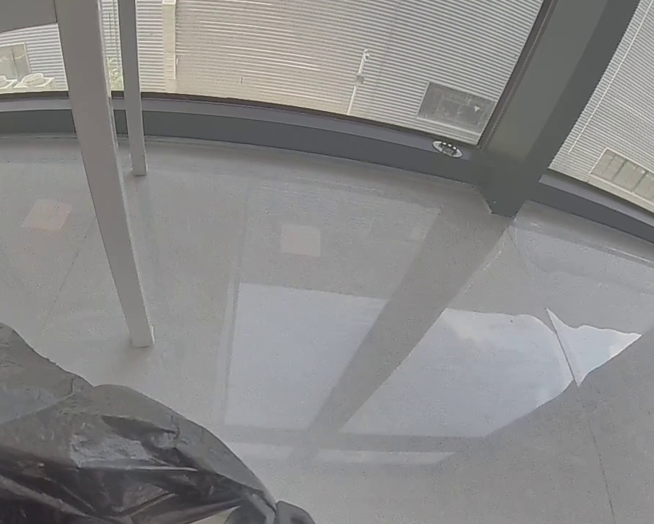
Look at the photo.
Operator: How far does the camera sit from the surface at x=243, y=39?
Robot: 68.9cm
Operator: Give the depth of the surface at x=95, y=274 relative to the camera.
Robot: 45.4cm
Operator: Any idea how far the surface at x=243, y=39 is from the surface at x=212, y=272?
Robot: 50.0cm
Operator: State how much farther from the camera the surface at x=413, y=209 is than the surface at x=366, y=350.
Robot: 26.4cm
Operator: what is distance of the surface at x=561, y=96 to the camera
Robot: 63.5cm
